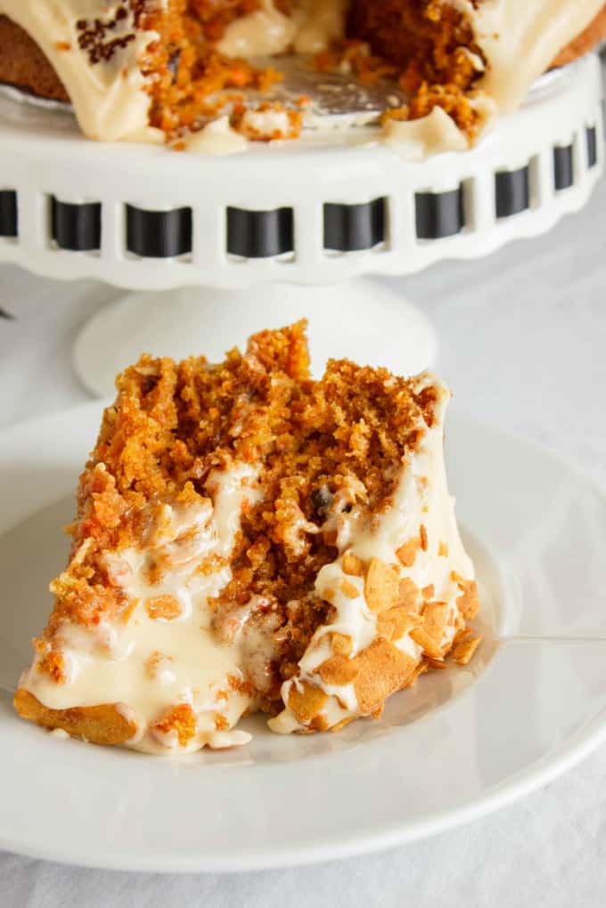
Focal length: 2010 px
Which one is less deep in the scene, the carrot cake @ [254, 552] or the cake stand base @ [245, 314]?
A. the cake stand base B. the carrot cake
B

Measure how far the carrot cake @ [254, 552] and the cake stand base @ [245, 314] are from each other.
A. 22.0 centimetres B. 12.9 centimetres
A

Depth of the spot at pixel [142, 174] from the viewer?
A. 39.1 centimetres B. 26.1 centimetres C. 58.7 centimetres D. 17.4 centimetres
C

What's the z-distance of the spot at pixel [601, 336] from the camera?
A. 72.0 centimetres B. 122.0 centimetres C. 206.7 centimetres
A

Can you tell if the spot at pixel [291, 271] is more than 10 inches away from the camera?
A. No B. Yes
B

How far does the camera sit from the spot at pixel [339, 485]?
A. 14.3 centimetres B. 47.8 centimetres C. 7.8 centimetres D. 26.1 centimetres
B

